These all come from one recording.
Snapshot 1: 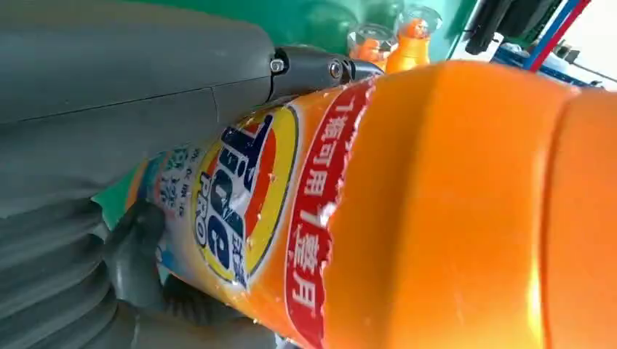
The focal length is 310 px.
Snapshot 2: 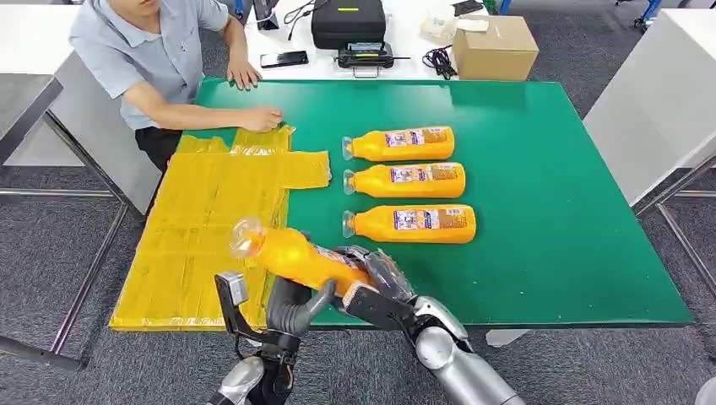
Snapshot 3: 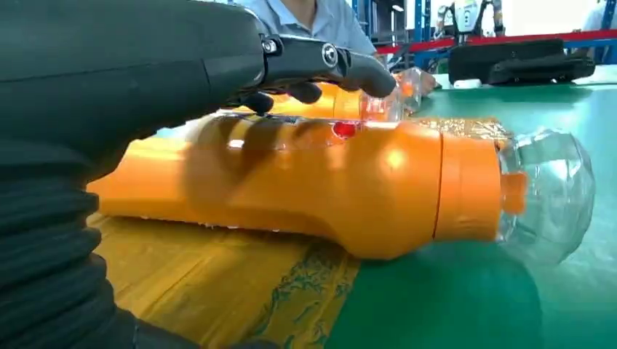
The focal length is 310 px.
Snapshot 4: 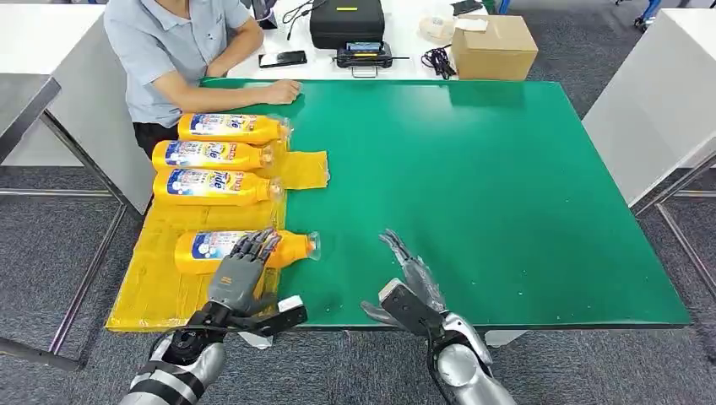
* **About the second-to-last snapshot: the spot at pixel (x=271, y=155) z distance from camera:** 16.5 cm
